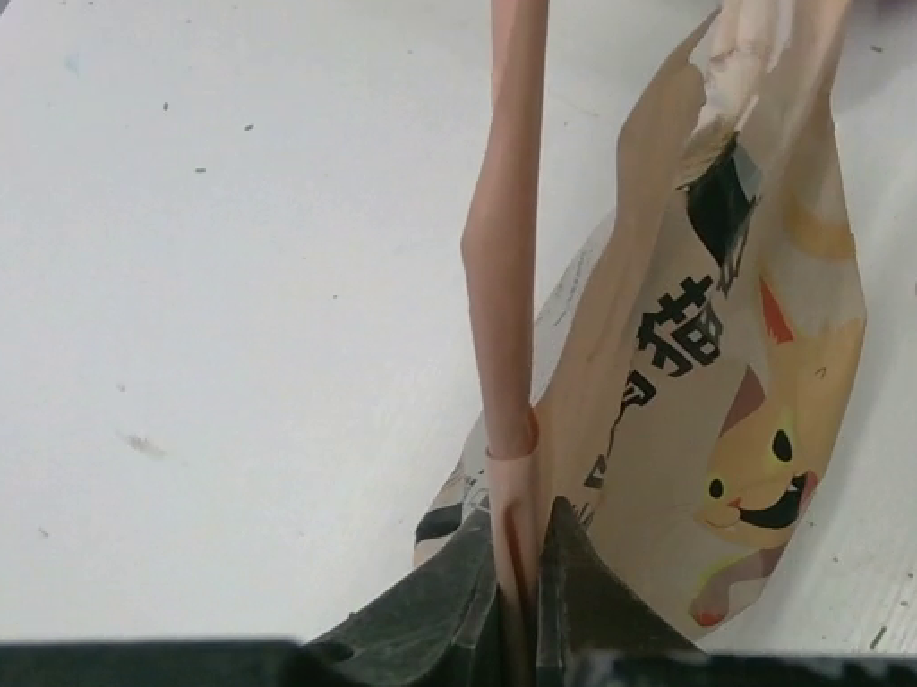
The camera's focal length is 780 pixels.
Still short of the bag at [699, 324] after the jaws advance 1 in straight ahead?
Yes.
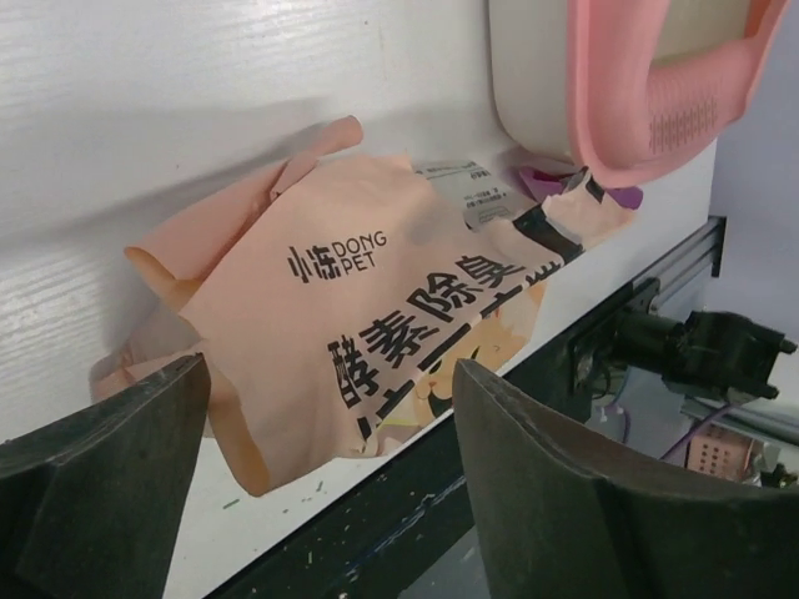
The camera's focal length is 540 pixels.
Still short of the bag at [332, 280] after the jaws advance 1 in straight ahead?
Yes.
